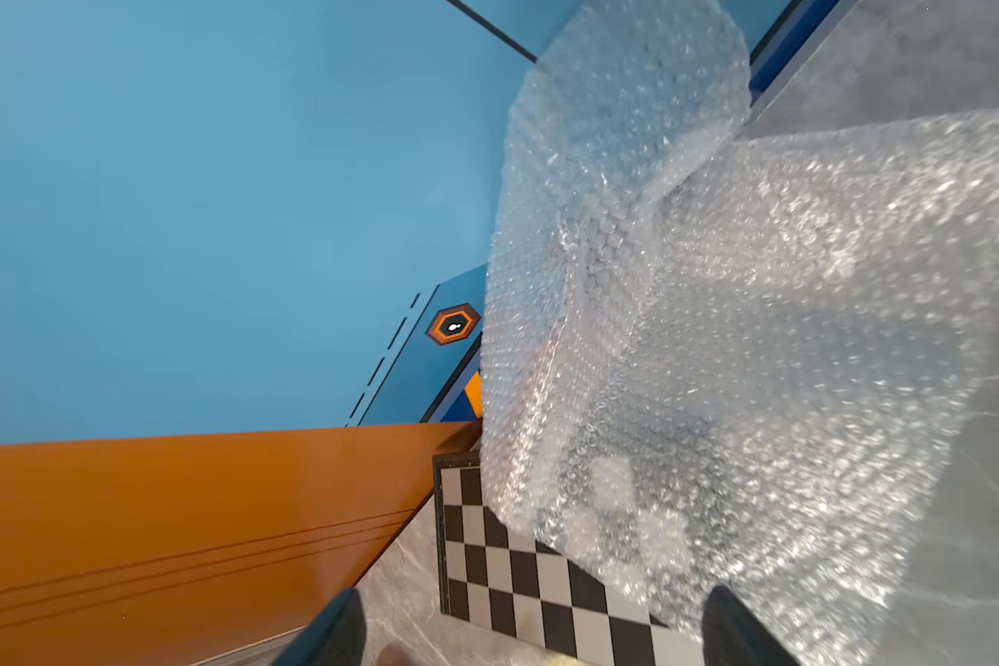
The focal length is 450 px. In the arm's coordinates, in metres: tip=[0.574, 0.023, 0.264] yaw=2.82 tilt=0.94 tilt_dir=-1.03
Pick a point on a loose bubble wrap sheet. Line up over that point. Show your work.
Loose bubble wrap sheet: at (703, 314)
Going straight down, the gripper lands at: (839, 481)
Error right in the picture ≈ -0.080 m
Error up in the picture ≈ 0.105 m
Picture right, in the arm's axes = (cos(yaw), sin(yaw)) = (cos(2.82), sin(2.82)) = (-0.949, 0.316)
Picture up, in the arm's axes = (-sin(yaw), cos(yaw)) = (-0.316, -0.949)
Move = error right × picture right + error up × picture up = -0.080 × (-0.949, 0.316) + 0.105 × (-0.316, -0.949) = (0.043, -0.125) m
Target = tip + move = (0.574, 0.023) + (0.043, -0.125) = (0.617, -0.102) m
Distance to move = √(0.043² + (-0.125)²) = 0.132 m
Lined up before moving (within 0.02 m)? 0.132 ≥ 0.02, so no
